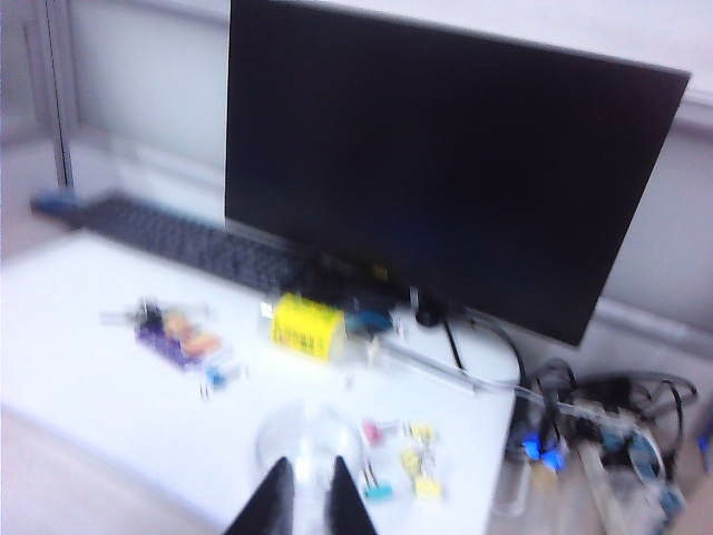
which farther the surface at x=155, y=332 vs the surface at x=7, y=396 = the surface at x=155, y=332
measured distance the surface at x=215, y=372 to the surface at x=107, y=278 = 0.268 metres
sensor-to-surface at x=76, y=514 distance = 0.495 metres
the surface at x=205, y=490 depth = 0.475 metres
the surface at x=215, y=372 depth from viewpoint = 0.610 metres
